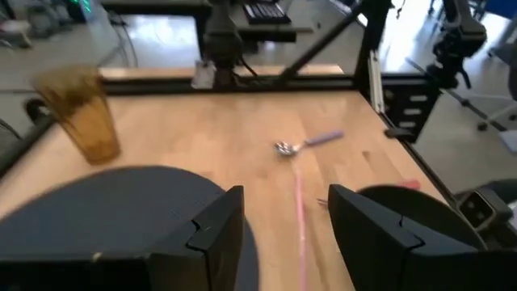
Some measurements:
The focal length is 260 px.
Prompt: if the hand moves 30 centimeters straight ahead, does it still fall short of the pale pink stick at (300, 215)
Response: no

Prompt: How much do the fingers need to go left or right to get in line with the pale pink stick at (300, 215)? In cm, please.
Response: right by 4.9 centimeters

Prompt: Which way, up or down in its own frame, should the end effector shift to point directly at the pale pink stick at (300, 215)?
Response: down

